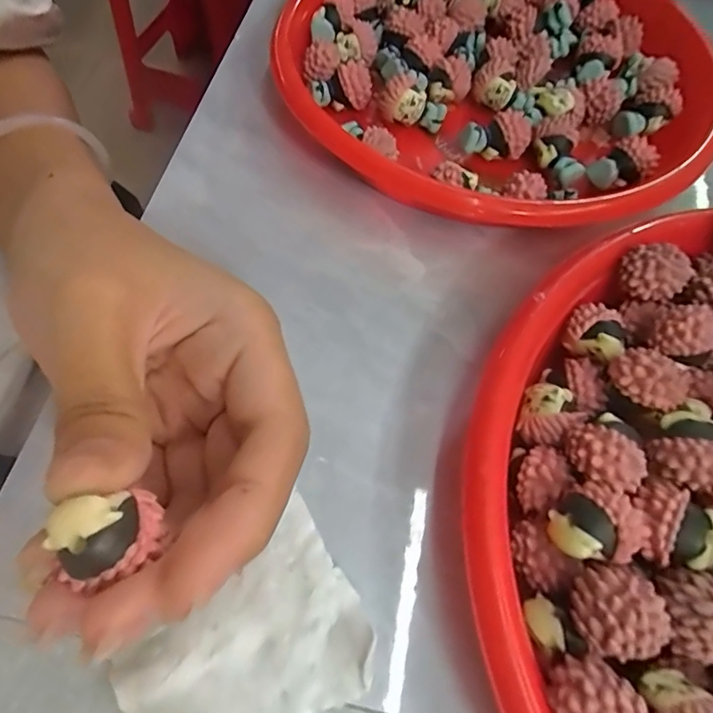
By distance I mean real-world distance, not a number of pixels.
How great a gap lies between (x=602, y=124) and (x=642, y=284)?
11.1cm

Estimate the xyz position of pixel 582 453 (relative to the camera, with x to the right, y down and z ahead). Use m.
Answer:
(0.061, 0.026, 0.142)

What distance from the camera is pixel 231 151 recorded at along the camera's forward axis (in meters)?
0.223

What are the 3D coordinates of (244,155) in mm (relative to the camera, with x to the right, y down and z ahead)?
(-51, -91, 223)

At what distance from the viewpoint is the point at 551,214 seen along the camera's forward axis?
183mm

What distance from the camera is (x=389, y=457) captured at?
16.8 centimetres

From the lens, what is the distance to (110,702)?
134mm

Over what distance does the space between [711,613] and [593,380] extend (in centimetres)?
6.7

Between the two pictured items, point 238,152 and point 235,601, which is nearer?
point 235,601

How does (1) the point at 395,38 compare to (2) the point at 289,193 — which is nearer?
(2) the point at 289,193

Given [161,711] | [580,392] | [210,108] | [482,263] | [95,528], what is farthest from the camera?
[210,108]

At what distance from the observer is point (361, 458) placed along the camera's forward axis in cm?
16.8

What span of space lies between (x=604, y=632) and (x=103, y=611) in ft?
0.352

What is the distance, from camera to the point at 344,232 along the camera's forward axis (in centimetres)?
20.9

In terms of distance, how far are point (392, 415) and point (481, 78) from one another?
16.2 cm

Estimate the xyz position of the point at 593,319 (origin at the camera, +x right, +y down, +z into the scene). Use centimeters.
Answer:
(7.6, -1.2, 16.8)

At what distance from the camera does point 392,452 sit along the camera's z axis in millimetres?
169

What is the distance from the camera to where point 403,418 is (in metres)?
0.174

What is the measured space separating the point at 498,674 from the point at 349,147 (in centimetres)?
17.3

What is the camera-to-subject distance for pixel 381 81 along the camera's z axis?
0.784 ft

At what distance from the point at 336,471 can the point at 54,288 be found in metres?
0.097

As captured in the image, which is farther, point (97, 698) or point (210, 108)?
point (210, 108)

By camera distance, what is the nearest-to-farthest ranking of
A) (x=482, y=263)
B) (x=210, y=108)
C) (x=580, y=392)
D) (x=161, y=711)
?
(x=161, y=711) < (x=580, y=392) < (x=482, y=263) < (x=210, y=108)
